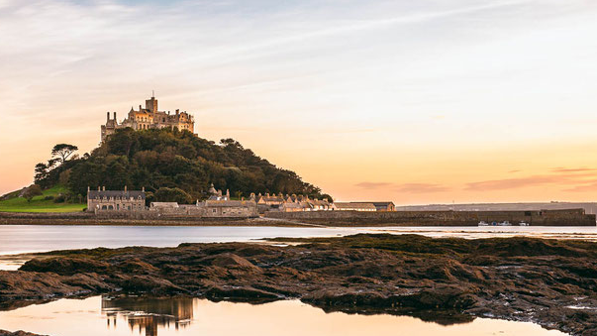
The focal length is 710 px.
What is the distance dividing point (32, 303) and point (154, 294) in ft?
11.9

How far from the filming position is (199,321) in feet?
50.9

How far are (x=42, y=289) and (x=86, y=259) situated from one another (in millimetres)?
4819

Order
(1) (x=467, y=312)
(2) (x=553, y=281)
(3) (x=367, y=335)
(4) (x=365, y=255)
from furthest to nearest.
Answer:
(4) (x=365, y=255)
(2) (x=553, y=281)
(1) (x=467, y=312)
(3) (x=367, y=335)

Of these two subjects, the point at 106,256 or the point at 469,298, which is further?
the point at 106,256

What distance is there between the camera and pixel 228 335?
13.8 meters

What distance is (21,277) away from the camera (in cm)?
2046

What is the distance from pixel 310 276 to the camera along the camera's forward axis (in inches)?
904

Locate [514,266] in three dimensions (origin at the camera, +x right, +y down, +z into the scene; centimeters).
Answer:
(743, 342, 2556)

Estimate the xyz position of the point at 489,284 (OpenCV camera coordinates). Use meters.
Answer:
(5.27, 3.27, 20.43)

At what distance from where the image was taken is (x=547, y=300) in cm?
1845

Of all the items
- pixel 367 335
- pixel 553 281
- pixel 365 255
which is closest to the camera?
pixel 367 335

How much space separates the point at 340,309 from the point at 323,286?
3.27 m

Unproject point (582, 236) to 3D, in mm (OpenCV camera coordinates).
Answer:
(23883, 5821, 62973)

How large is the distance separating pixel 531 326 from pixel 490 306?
2.15 meters

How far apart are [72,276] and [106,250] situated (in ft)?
35.5

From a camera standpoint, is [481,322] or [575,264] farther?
[575,264]

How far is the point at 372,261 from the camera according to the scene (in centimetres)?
2430

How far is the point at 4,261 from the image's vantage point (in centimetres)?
3438

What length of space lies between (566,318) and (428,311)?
3.23 metres

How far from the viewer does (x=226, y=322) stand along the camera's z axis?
613 inches

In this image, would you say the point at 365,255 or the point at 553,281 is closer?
the point at 553,281

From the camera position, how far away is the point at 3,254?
4185cm
